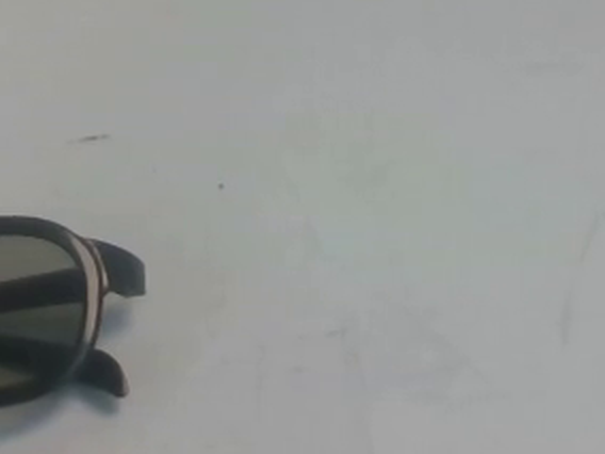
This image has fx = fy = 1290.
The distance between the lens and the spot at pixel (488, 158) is 373 millimetres.
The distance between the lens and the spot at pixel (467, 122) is 385 millimetres.
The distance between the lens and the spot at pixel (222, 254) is 352 millimetres.
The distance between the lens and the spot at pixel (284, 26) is 428 millimetres.
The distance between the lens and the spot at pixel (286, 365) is 322 millimetres.
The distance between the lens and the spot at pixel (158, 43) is 427 millimetres.
